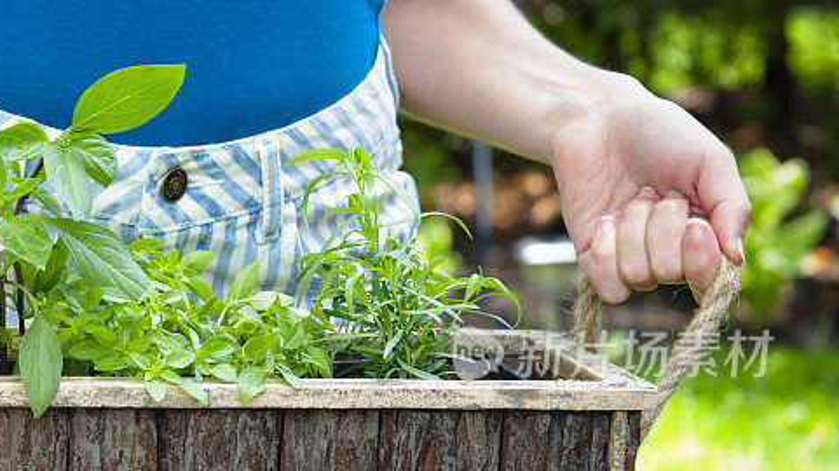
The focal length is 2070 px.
The belt loop at <271, 189> — how long is it?
1: 27 millimetres
2: 56 millimetres
Answer: 2
Ignore everything else; how wide is the belt loop at <271, 189>?
Answer: 12 millimetres
What is the direct line distance between the blue and white striped shorts at <133, 204> and the wooden plank at <220, 396>?
1: 160 millimetres
2: 99 millimetres
Answer: 1
